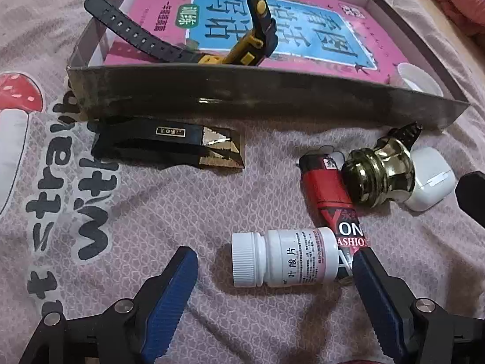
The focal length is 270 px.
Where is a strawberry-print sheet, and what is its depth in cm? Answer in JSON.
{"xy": [290, 341], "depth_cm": 11.3}
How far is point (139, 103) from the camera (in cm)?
13.6
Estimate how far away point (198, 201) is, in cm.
13.5
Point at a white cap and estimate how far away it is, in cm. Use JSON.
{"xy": [244, 250], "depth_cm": 11.1}
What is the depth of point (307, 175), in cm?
16.2
